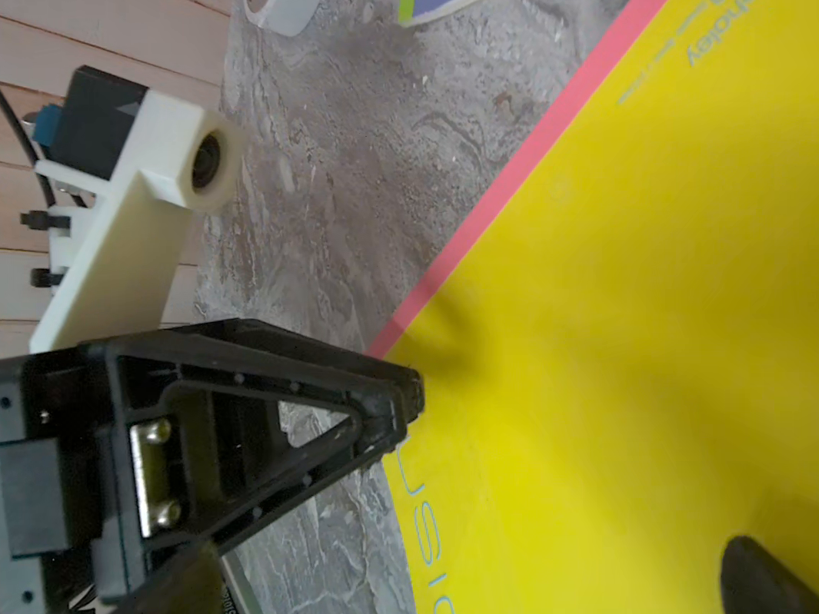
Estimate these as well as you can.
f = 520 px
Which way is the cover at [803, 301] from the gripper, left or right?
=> right
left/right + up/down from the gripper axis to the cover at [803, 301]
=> 2.6 inches to the right and 1.4 inches up
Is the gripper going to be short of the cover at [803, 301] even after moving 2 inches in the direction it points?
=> no
